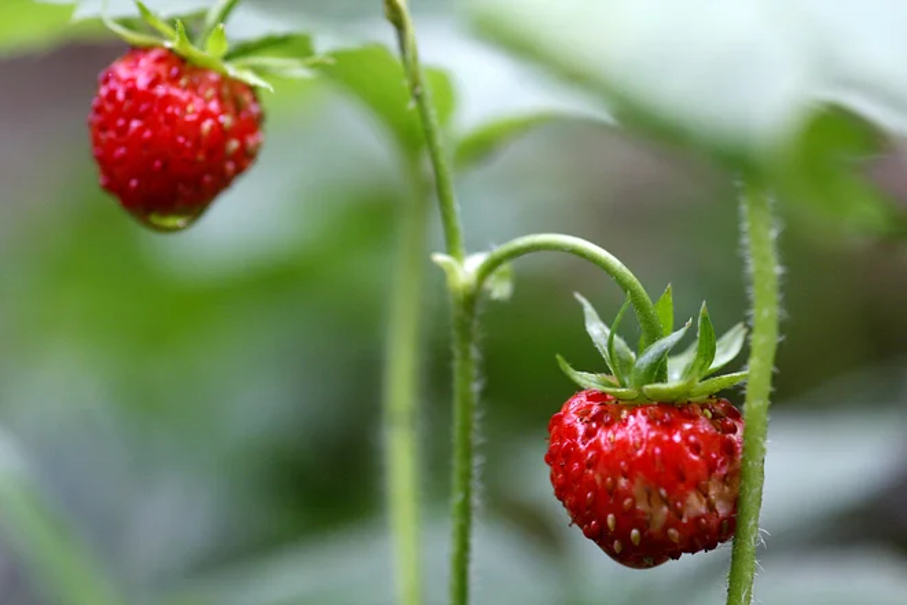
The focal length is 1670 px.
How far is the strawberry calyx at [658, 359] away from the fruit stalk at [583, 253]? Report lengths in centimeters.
approx. 0.8cm
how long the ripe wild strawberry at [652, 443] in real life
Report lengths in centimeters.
approx. 1.8cm
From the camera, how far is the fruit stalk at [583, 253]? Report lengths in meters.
approx. 0.109m
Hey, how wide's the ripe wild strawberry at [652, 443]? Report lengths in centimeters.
approx. 1.2cm
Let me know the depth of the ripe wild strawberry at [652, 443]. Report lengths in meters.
approx. 0.108m
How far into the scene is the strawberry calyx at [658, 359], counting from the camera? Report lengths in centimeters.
approx. 10.8cm
